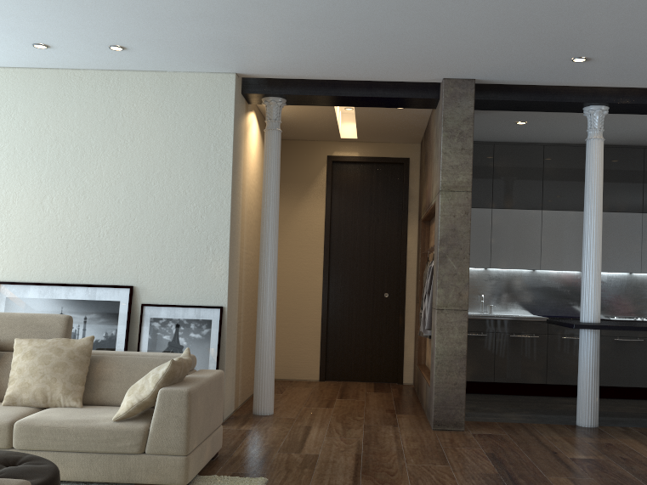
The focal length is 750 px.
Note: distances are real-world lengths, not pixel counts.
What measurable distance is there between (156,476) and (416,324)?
5271mm

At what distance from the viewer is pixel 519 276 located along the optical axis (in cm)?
933

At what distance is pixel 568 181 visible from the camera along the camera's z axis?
8994mm

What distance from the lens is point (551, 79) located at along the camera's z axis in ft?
20.8

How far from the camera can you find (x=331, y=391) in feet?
27.8

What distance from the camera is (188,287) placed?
6.50m

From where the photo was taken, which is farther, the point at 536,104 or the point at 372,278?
the point at 372,278

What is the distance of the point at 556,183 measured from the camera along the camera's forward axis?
9000 millimetres

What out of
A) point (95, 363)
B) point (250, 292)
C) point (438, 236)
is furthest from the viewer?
point (250, 292)

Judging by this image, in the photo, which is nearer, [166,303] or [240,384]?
[166,303]

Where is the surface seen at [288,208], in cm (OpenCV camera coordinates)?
(-43, -42, 943)

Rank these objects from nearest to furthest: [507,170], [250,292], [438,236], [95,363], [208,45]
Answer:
[95,363]
[208,45]
[438,236]
[250,292]
[507,170]

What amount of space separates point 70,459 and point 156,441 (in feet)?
1.63

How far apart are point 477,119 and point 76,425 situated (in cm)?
529

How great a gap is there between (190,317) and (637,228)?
18.1 feet

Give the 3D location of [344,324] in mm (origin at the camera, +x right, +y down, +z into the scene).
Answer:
(267, 1032, 9393)

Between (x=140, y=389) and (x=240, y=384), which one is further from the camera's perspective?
(x=240, y=384)

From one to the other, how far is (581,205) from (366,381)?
3.40 m

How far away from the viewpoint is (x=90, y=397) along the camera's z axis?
479 centimetres

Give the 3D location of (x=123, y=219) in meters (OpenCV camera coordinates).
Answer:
(-1.71, -0.19, 6.57)

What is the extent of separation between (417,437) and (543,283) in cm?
402

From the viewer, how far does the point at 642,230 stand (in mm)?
8909

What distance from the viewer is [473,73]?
20.6 ft
